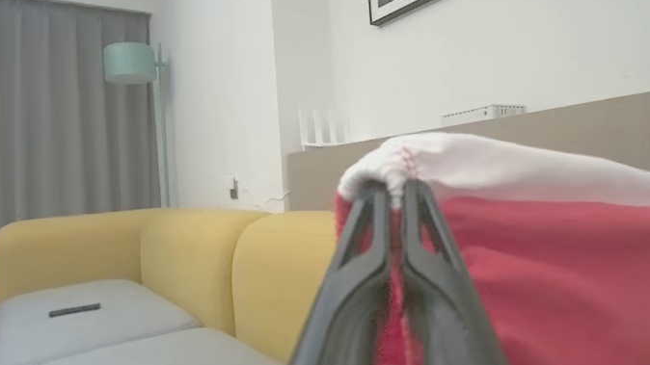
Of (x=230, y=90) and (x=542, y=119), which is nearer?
(x=542, y=119)

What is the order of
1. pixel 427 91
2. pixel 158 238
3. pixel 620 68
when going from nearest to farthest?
pixel 620 68, pixel 427 91, pixel 158 238

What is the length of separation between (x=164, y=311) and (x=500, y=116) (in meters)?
1.33

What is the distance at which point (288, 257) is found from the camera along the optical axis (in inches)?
49.36

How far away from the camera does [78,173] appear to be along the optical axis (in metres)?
3.40

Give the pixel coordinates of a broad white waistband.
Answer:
(548,171)

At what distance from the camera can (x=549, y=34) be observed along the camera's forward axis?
1.17 metres

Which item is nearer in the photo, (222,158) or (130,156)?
(222,158)

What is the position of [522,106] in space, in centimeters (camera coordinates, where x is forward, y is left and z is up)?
(121.8, -53.7, 20.8)

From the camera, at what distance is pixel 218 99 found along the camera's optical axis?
2.49m

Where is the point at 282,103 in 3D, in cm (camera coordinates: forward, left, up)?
(192.9, 16.8, 32.1)

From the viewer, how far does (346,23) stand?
1959mm

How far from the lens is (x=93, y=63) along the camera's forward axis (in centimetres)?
347.0

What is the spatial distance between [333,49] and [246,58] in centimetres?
40.1

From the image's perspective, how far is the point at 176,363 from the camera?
1184mm

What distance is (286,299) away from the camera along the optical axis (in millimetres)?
1253

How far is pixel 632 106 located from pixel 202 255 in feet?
4.78

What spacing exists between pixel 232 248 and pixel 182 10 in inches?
77.33
